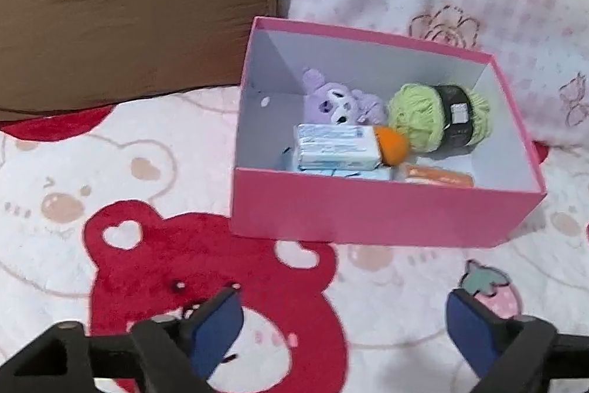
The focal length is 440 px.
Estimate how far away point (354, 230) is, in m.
0.410
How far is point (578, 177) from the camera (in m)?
0.559
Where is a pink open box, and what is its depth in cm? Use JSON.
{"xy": [369, 210], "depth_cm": 38.2}
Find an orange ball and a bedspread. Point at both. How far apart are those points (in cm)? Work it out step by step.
Orange ball: pixel (391, 144), depth ≈ 46.8 cm
Bedspread: pixel (41, 214), depth ≈ 36.9 cm
Gap in the image plane ≈ 36.5 cm
Depth gap = 46.8 - 36.9 = 9.9 cm
Distance = sqrt(gap in the image plane^2 + depth gap^2) = sqrt(36.5^2 + 9.9^2) = 37.8 cm
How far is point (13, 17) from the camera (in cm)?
35.8
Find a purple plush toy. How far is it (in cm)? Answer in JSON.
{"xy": [334, 102], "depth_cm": 48.1}
